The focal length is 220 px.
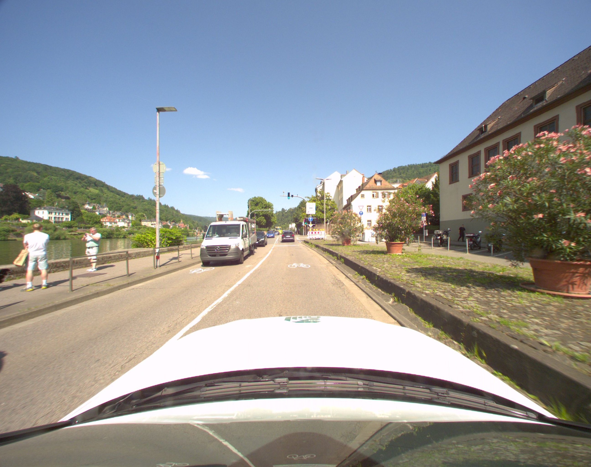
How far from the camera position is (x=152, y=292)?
600cm

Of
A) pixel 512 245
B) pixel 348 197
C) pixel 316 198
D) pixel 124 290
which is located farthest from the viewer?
pixel 348 197

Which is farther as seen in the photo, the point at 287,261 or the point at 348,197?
the point at 348,197

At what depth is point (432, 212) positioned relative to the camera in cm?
963

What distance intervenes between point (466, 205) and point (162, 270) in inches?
411

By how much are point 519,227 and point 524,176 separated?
1.13 meters

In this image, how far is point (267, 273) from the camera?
8.19m

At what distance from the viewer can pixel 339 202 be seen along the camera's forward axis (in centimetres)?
6755

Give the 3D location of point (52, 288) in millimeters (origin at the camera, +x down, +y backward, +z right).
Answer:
(1552, -6210, -6936)

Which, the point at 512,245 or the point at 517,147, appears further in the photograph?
the point at 512,245

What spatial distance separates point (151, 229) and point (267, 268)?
15.8 meters

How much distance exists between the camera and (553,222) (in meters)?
3.60

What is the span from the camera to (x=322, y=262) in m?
10.6

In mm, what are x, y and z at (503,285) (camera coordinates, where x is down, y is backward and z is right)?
(1012, -4237, 3897)

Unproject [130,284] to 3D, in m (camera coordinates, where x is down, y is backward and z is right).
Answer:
(1.63, -7.02, -5.37)

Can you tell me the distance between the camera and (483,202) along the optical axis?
167 inches

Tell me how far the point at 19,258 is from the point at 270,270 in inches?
270

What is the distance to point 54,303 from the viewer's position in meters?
4.87

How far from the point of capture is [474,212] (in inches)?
169

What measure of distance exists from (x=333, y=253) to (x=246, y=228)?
545 cm

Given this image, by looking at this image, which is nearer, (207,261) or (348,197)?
(207,261)

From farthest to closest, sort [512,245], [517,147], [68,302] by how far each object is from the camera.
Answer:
[68,302], [512,245], [517,147]

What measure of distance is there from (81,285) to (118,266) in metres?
3.72
